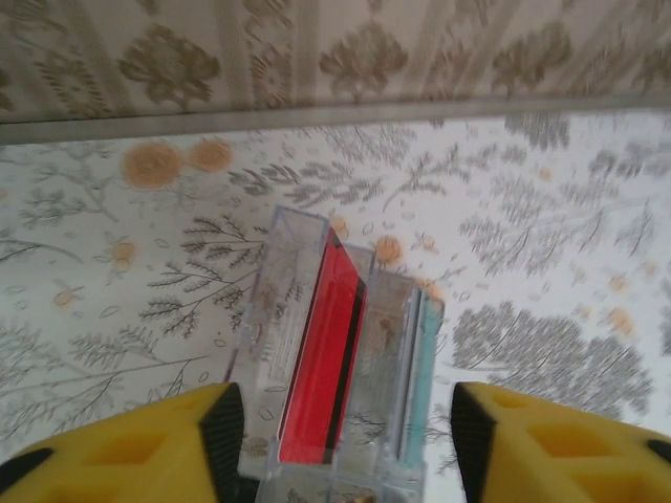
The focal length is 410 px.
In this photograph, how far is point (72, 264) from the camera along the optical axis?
25.2 cm

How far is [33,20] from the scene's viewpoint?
0.790 feet

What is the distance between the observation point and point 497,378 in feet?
0.827

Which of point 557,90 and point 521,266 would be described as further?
point 557,90

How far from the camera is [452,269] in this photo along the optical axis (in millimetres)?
277

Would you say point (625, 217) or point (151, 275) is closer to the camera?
point (151, 275)

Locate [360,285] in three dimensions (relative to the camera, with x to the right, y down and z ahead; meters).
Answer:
(0.011, 0.017, 0.207)

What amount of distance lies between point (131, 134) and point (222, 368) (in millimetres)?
188

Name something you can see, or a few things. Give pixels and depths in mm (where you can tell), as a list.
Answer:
- clear plastic tray (315, 346)
- patterned back wall (315, 52): 294 mm

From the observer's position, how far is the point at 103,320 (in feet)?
0.791

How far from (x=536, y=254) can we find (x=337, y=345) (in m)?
0.182

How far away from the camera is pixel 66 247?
0.839 ft

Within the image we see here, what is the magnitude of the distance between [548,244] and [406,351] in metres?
0.158

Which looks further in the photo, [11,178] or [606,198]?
[606,198]

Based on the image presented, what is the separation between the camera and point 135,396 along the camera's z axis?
0.227 m

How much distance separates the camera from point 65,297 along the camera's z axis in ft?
0.801

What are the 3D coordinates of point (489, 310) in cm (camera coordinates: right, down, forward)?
(9.9, 3.9, 26.9)

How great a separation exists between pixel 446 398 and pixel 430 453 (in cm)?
3.2
